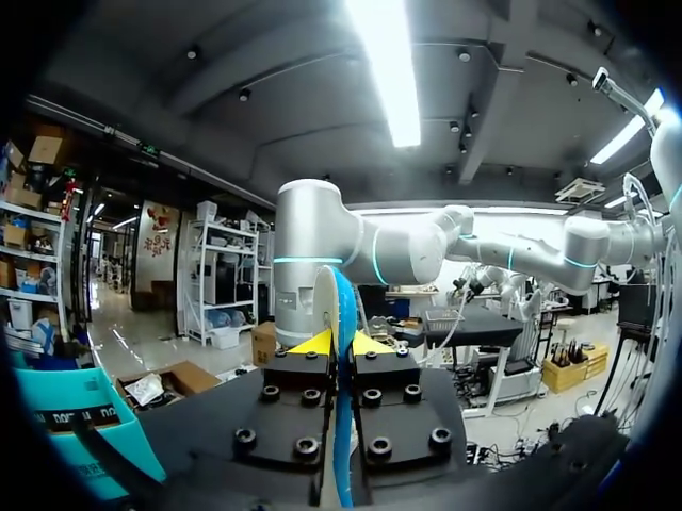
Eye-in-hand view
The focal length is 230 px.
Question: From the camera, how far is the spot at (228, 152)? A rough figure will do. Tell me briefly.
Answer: Maybe 3.3 m.

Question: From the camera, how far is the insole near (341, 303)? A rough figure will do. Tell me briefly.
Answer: Maybe 0.1 m.

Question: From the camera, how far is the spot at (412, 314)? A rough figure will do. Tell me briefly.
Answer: Maybe 4.4 m.

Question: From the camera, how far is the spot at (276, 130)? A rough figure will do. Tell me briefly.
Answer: Maybe 3.3 m.

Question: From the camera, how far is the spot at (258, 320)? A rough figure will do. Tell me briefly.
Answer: Maybe 3.8 m.

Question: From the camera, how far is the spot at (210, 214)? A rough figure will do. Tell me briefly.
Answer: Maybe 2.9 m.

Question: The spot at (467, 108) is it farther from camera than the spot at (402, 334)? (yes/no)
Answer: Yes

